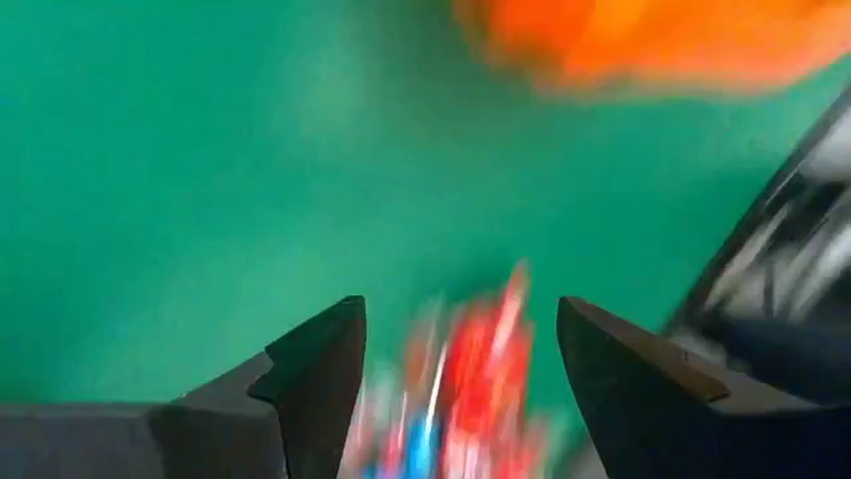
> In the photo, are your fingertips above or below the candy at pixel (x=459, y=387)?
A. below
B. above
B
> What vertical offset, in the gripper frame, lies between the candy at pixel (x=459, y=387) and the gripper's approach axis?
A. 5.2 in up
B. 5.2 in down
B
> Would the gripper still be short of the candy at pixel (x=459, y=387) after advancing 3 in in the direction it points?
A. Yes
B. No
A
